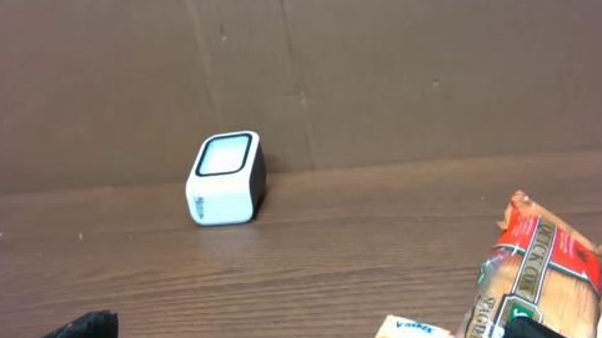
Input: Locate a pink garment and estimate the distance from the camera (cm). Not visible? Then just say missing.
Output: missing
Input: Locate a brown cardboard wall with one point. Not visible? Then just say missing.
Output: (414, 51)
Input: Where in the image do you see a spaghetti pack, and how far from the camera (in cm)? Not visible? Then just say missing.
Output: (538, 301), 26.9 cm
Input: Find the scanner. Give the pixel, then the depth in cm. Not visible? Then just say missing.
Output: (224, 180), 52.7 cm
